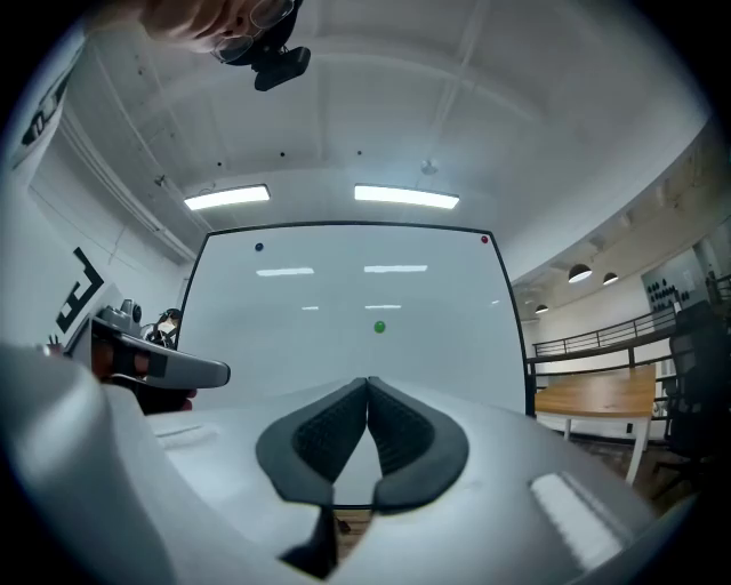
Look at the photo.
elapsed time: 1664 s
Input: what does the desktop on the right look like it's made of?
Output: Wood, by the look of it.
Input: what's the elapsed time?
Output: 1664 s
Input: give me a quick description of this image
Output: A fisheye view past a closed black gripper toward a whiteboard with a few coloured round dots on it, in a white room with ceiling lights and a desk off to the right.
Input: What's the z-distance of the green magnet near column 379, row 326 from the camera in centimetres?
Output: ~53.6 centimeters
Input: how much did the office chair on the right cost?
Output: Can't tell the chair's price from a photo.
